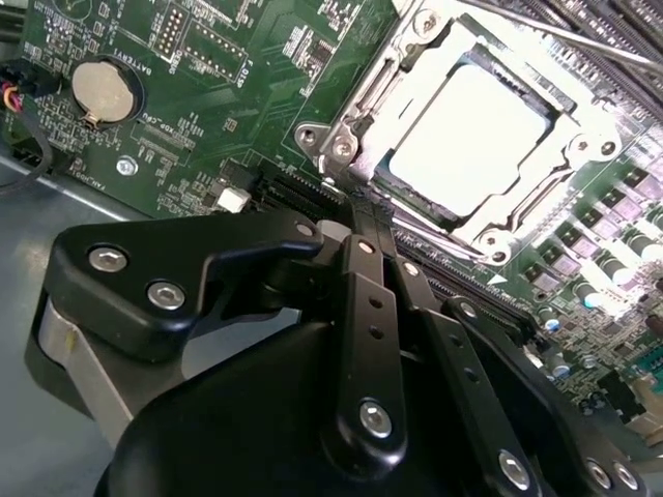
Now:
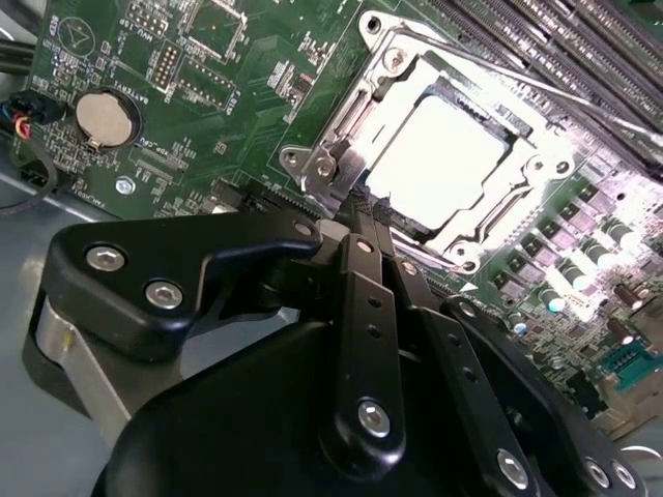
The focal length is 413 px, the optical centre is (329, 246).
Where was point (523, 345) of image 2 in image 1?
[554, 342]
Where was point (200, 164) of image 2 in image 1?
[208, 142]
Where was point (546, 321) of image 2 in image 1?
[579, 317]
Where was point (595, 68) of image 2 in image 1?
[654, 33]
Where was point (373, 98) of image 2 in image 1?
[401, 68]
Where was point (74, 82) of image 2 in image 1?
[69, 50]
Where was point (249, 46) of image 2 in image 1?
[262, 8]
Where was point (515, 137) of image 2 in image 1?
[558, 113]
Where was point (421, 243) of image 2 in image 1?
[447, 232]
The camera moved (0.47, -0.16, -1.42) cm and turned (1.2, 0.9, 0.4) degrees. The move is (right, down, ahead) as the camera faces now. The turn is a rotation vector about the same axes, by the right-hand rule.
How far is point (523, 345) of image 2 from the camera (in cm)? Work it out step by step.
Same point in image 1: (554, 342)
Lens distortion: small
With the camera's turn undone = (554, 342) rotated by (-1.2, -0.9, -0.4) degrees = (547, 349)
Disparity in x = 547 - 523 = 24 px
Pixels from centre = 547 - 329 = 218 px
Depth = (focal length * move right - pixels from centre * move ahead) / disparity = (413 * 0.47 - 218 * (-1.42)) / 24 = (194.11 - (-309.56)) / 24 = 503.67 / 24 = 21.0 cm
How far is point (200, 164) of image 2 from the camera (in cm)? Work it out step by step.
Same point in image 1: (208, 142)
Lens distortion: small
With the camera's turn undone = (208, 142) rotated by (-1.2, -0.9, -0.4) degrees = (201, 152)
Disparity in y = 152 - 164 = -12 px
Pixels from centre = 152 - 246 = -94 px
Depth = (focal length * move down - pixels from centre * move ahead) / disparity = (413 * (-0.16) - (-94) * (-1.42)) / (-12) = (-66.08 - 133.48) / (-12) = -199.56 / (-12) = 16.6 cm
